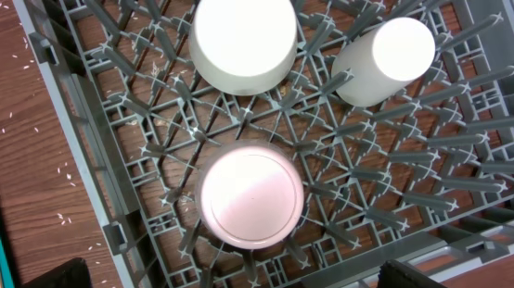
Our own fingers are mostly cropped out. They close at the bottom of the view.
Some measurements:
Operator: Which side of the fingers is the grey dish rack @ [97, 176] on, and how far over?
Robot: Should be 5.4 in to the left.
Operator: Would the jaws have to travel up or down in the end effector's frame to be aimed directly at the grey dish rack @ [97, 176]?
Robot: Move the gripper down.
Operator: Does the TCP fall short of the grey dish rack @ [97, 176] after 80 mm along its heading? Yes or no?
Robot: yes
